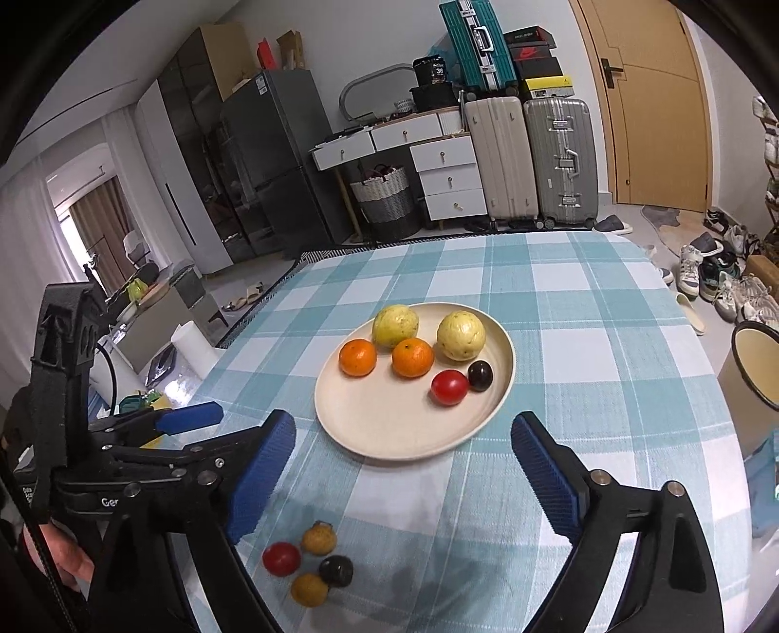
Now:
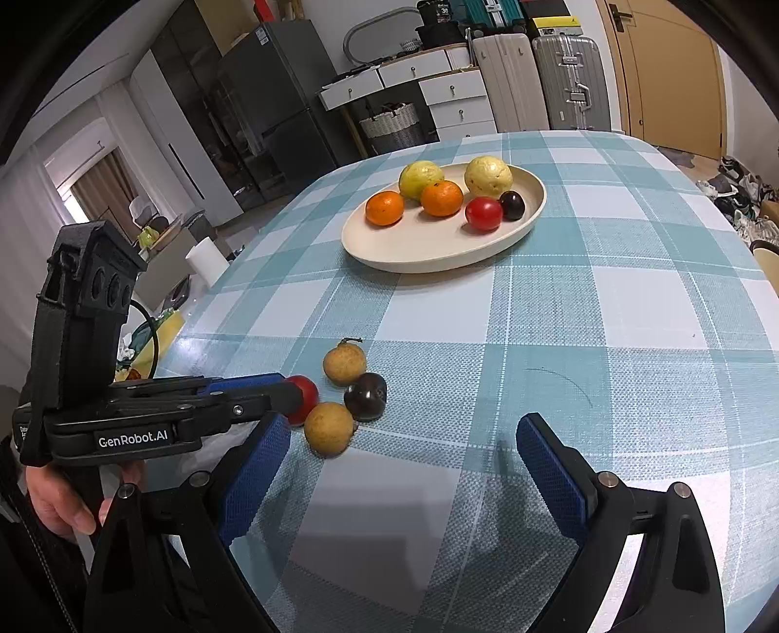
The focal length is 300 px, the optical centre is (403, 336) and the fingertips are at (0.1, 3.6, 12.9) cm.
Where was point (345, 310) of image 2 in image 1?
[319, 475]
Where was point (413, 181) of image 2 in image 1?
[386, 332]
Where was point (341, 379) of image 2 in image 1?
[317, 552]
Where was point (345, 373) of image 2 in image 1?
[320, 549]
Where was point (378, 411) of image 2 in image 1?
[346, 584]
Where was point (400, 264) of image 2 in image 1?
[365, 448]
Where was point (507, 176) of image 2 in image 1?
[479, 340]
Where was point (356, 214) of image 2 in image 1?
[331, 361]
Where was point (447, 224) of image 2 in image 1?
[416, 386]
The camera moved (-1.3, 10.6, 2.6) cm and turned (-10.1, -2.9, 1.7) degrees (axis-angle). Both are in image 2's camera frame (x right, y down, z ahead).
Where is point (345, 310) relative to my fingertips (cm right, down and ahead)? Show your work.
Match in image 1: (319, 475)
Lens distortion: too large to triangulate
Depth by eye ≈ 24.3 cm
Right of the camera = (x - centre x) * depth / focal length = (345 - 403) * 24.3 / 300 = -4.7 cm
Down from the camera = (y - centre y) * depth / focal length = (310 - 336) * 24.3 / 300 = -2.1 cm
From the fingertips = (right, down, depth) - fingertips = (-4.7, -2.1, 24.3) - (0.1, 3.6, 12.9) = (-4.8, -5.7, 11.4) cm
Between the fingers? no
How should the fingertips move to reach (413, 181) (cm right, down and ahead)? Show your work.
Match in image 1: (386, 332)
Lens distortion: too large to triangulate
Depth by eye ≈ 29.0 cm
Right of the camera ≈ 1.0 cm
Down from the camera ≈ -16.6 cm
From the fingertips = (right, down, depth) - fingertips = (1.0, -16.6, 29.0) - (0.1, 3.6, 12.9) = (0.9, -20.2, 16.1) cm
Between the fingers? no
